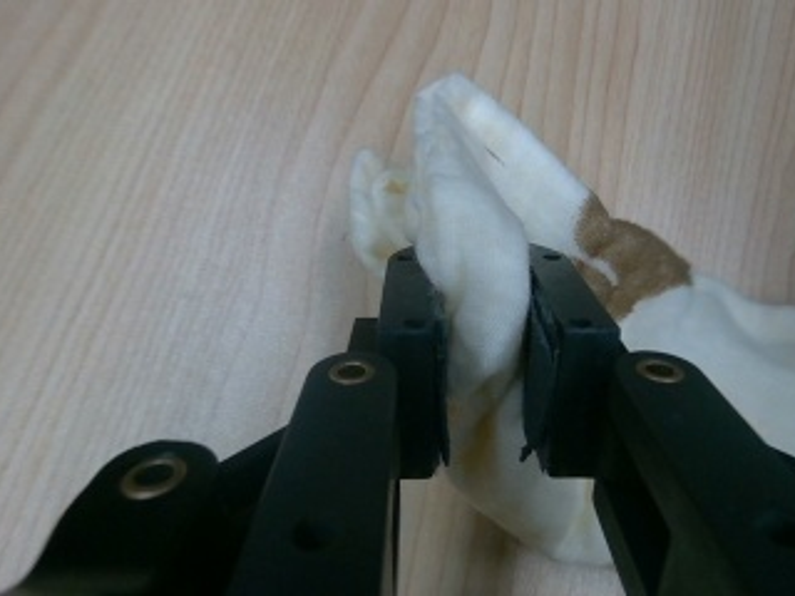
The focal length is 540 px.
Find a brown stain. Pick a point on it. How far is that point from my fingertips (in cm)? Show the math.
Where the fingertips would meet: pixel (483, 307), depth: about 11.2 cm
Brown stain: pixel (652, 269), depth: about 12.5 cm
Forward = object depth - fingertip depth = 12.5 - 11.2 = 1.3 cm
Right of the fingertips: about 4.1 cm
Down from the fingertips: about -0.9 cm
Distance = sqrt(forward^2 + right^2 + down^2) = sqrt(1.3^2 + 4.1^2 + (-0.9)^2) = 4.4 cm
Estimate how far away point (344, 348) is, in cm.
13.0
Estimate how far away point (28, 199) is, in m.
0.144
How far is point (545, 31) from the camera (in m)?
0.162
